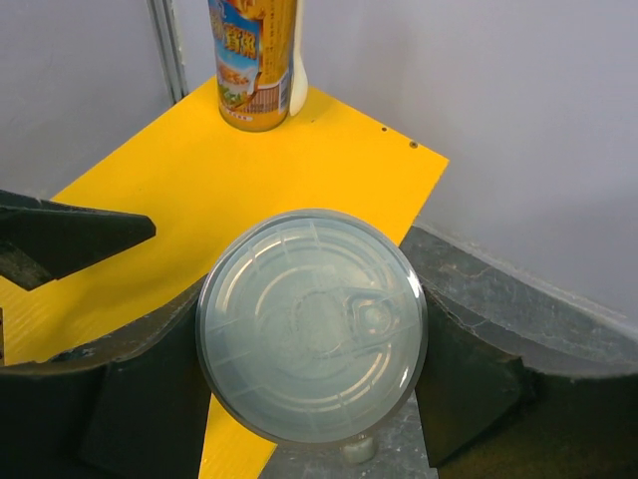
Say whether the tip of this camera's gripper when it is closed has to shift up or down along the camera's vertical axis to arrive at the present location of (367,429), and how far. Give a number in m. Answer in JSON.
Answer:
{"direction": "down", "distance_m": 0.033}

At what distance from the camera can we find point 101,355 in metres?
0.07

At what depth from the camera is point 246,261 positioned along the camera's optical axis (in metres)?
0.11

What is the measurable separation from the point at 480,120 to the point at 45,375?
0.59 metres

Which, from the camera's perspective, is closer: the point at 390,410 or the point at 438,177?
the point at 390,410

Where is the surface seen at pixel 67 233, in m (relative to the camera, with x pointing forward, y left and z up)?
(0.199, 0.130, 0.004)

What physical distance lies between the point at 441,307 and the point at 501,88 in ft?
1.60

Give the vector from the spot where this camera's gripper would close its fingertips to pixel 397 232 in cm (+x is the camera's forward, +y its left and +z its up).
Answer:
(16.6, -6.5, 2.4)

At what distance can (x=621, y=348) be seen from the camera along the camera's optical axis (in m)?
0.68

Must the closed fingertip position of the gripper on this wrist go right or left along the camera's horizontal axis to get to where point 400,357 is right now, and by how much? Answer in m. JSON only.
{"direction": "right", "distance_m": 0.024}

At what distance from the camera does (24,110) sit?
1.892 feet

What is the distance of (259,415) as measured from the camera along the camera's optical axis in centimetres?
10.2

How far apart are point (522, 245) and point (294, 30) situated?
1.832 feet

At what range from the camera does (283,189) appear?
0.32 metres

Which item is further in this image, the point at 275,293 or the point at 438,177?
the point at 438,177

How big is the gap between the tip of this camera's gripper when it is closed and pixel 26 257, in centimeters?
15.5

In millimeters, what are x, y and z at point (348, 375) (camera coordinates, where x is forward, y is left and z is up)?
(103, -8, -36)

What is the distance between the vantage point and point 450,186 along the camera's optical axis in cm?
65.1

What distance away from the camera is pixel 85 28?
597 millimetres

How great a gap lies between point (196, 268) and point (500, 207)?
527mm

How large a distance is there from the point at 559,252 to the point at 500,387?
0.68 metres

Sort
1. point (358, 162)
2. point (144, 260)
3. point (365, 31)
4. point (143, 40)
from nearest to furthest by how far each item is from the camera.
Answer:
1. point (144, 260)
2. point (358, 162)
3. point (365, 31)
4. point (143, 40)

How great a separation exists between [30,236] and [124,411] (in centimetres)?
16.7

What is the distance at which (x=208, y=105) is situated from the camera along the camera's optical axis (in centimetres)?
36.0

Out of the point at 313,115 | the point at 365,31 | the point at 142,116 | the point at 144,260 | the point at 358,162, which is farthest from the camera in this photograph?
the point at 142,116

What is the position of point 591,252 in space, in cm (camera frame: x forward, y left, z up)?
(61.3, -43.4, -2.0)

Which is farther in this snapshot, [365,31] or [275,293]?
[365,31]
